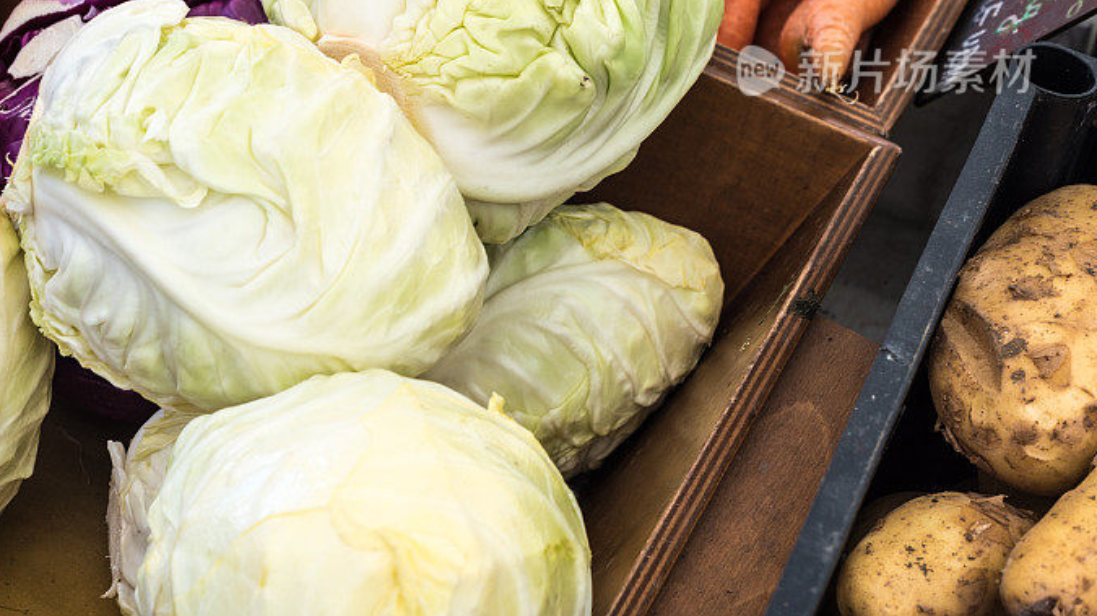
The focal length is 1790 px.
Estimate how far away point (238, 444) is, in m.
0.594
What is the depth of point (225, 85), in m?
0.620
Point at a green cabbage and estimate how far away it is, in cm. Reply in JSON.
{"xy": [233, 213], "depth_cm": 61.2}
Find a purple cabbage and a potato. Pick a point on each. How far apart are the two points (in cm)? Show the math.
Purple cabbage: pixel (60, 18), depth ≈ 77.8 cm
Potato: pixel (932, 558), depth ≈ 61.2 cm
Gap across the image ≈ 38.3 cm
Depth gap = 77.8 - 61.2 = 16.6 cm
Straight-line distance = sqrt(gap across the image^2 + depth gap^2) = sqrt(38.3^2 + 16.6^2) = 41.7 cm
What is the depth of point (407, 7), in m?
0.654
